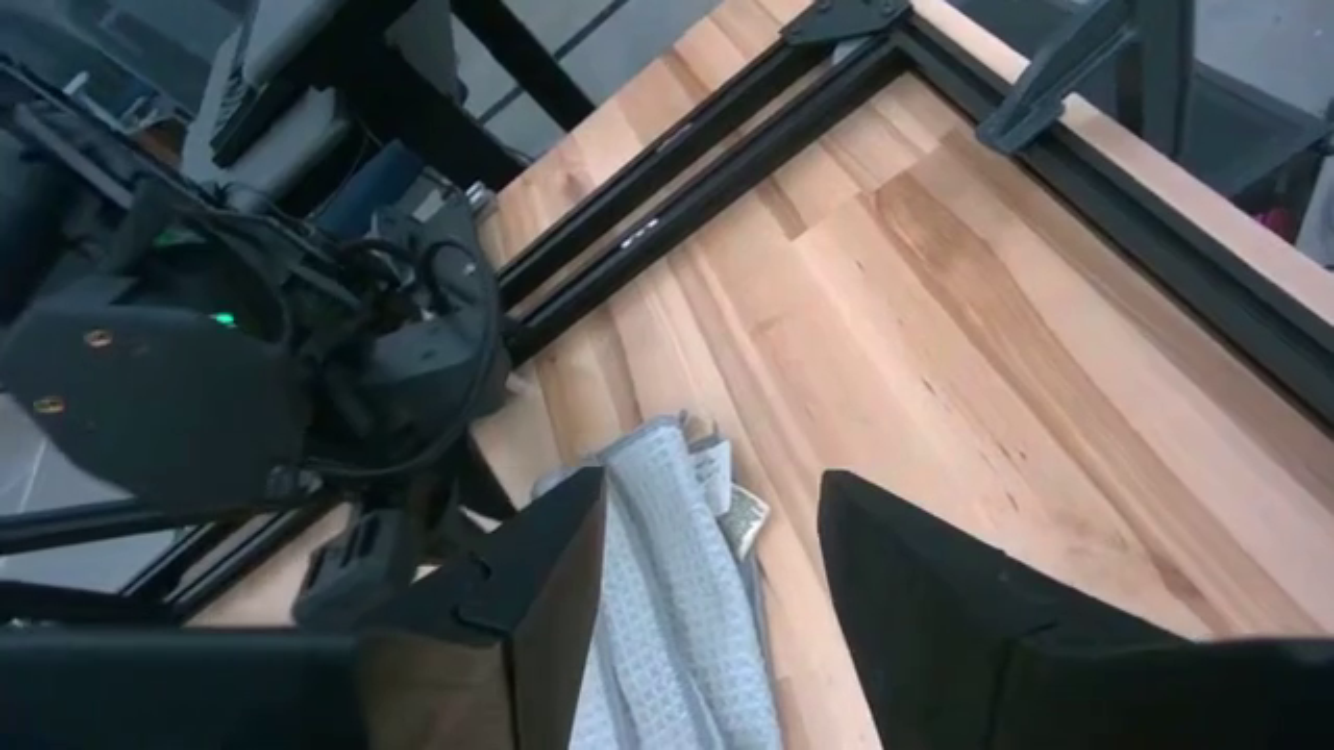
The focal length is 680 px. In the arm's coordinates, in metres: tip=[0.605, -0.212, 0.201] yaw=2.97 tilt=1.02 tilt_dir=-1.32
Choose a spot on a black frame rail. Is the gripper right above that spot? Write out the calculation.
Black frame rail: at (891, 42)
Spot straight below the gripper: (980, 658)
Error right in the image ≈ 0.028 m (as if seen from straight overhead; perspective puts the point's pixel left of the landing spot)
Error up in the image ≈ 0.316 m
Image right, in the arm's axes = (cos(yaw), sin(yaw)) = (cos(2.97), sin(2.97)) = (-0.985, 0.171)
Image up, in the arm's axes = (-sin(yaw), cos(yaw)) = (-0.171, -0.985)
Move = error right * image right + error up * image up = 0.028 * (-0.985, 0.171) + 0.316 * (-0.171, -0.985) = (-0.082, -0.306) m
New position = tip + move = (0.605, -0.212) + (-0.082, -0.306) = (0.523, -0.518) m
Length of the move = sqrt((-0.082)^2 + (-0.306)^2) = 0.317 m
Lined up (within 0.02 m)? 0.317 >= 0.02, so no
